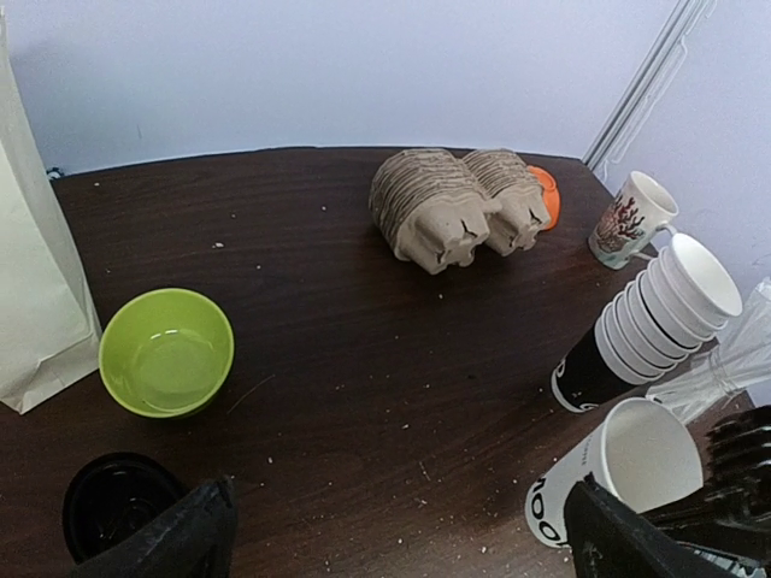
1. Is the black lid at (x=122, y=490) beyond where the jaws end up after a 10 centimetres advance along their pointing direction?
nope
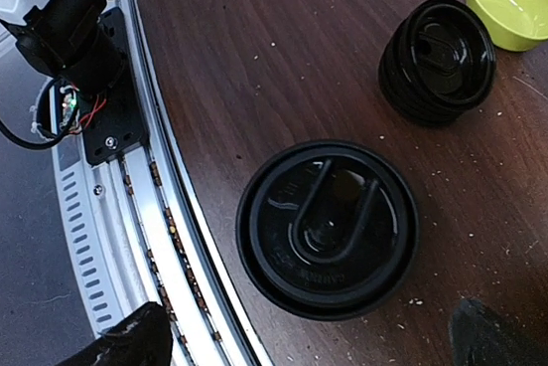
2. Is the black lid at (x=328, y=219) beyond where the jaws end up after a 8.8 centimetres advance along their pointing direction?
nope
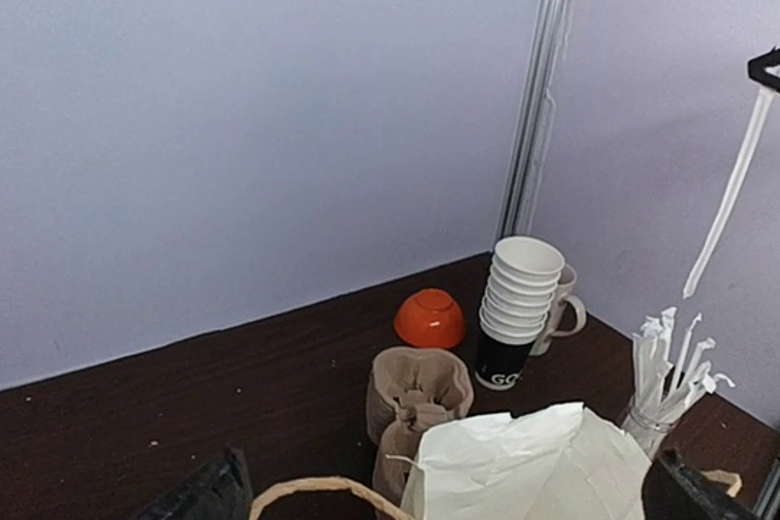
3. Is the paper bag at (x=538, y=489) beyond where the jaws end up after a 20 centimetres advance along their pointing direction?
nope
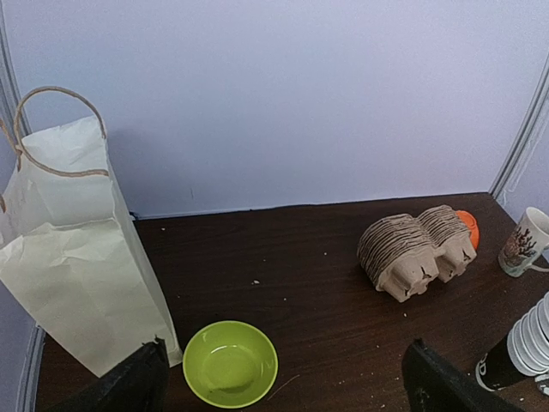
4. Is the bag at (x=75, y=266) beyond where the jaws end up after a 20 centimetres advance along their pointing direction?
nope
